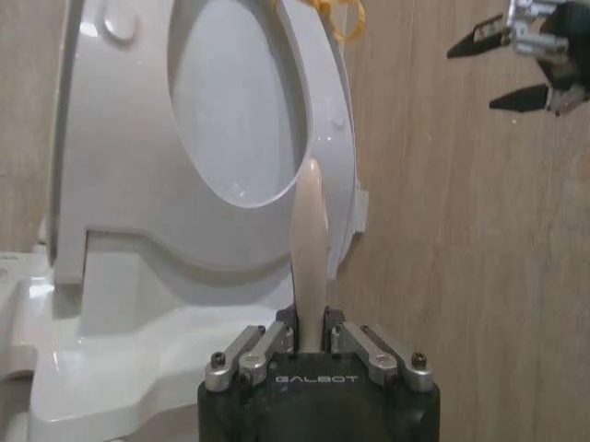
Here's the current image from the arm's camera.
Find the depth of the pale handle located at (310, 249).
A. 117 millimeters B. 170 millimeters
B

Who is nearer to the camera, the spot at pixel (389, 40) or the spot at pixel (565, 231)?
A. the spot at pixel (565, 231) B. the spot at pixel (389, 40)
A

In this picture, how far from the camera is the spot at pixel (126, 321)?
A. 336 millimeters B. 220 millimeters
A

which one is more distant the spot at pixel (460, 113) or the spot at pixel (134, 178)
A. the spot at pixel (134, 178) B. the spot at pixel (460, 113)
B

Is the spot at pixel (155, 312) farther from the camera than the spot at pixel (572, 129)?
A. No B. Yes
A

